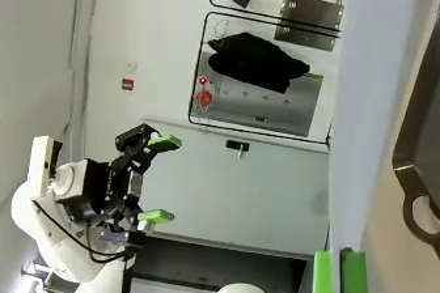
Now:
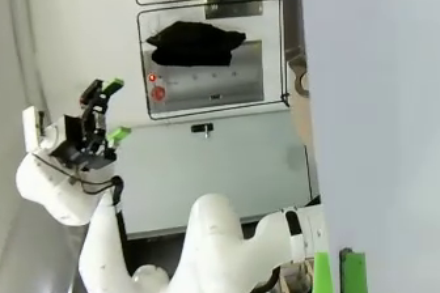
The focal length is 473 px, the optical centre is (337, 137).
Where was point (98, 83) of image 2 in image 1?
[146, 130]
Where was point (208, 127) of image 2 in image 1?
[244, 147]
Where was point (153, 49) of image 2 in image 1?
[213, 52]
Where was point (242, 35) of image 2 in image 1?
[306, 67]
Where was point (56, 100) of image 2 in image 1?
[100, 70]
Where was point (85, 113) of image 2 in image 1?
[118, 162]
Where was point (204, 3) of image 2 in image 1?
[278, 22]
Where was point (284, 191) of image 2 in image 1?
[303, 234]
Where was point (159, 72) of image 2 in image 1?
[211, 77]
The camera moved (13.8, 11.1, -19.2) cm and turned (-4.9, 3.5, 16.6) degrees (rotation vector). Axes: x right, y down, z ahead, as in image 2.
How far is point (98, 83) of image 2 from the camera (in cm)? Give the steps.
Match in image 1: (146, 130)
Lens distortion: too large to triangulate
Depth ≈ 73.9 cm
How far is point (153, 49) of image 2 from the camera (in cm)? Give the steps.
Match in image 1: (213, 52)
Lens distortion: too large to triangulate
Depth ≈ 410.4 cm
